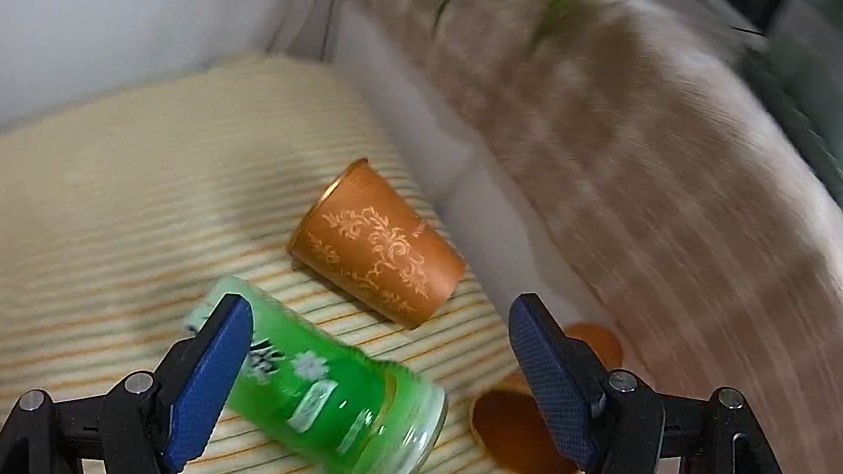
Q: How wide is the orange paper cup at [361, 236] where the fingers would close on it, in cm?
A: 5.6
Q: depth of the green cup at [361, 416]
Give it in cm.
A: 14.8
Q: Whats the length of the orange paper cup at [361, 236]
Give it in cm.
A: 8.5
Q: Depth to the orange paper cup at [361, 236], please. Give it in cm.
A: 20.9
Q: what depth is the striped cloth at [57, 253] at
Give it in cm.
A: 20.1
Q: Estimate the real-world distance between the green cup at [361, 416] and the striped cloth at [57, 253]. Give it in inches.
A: 8.4
